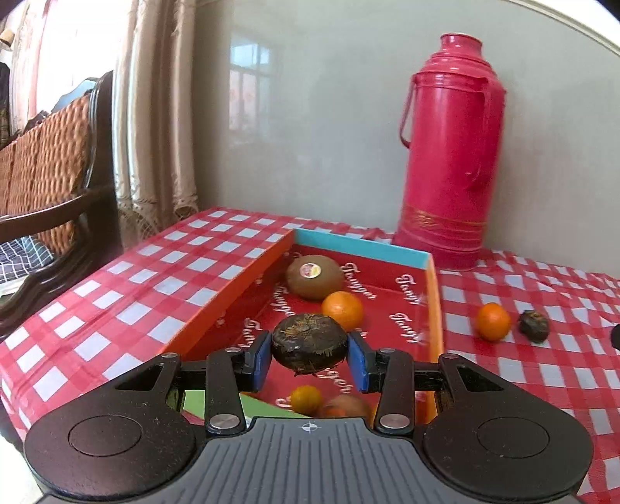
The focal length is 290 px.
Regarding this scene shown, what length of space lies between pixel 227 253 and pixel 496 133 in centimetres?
40.9

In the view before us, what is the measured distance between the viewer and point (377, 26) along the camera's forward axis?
1.314ft

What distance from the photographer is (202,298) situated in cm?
31.4

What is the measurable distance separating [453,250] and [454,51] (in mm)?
305

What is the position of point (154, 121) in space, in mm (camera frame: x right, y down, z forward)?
(-342, -321, 511)

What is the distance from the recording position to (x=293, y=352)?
13.0 centimetres

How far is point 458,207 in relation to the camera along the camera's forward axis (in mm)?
366

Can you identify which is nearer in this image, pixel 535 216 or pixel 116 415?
pixel 116 415

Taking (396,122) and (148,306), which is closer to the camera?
(148,306)

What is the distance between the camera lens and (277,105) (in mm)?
534

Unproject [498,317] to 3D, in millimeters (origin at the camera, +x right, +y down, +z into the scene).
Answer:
(193, 51, 248)

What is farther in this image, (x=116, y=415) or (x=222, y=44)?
(x=222, y=44)

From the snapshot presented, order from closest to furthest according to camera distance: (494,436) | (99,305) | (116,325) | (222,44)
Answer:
(494,436)
(116,325)
(99,305)
(222,44)

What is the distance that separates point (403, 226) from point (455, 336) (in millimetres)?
224

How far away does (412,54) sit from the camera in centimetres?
40.7

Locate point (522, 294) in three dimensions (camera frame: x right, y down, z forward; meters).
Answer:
(0.313, 0.039, 0.343)

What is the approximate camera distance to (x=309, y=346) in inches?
5.14

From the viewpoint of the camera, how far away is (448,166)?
1.145 feet

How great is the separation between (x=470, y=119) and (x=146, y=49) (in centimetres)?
63.1

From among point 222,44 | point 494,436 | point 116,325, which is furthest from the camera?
point 222,44

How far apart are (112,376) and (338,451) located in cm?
23.6

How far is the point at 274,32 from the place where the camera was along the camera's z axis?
46.0 cm

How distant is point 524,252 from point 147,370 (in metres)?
0.649
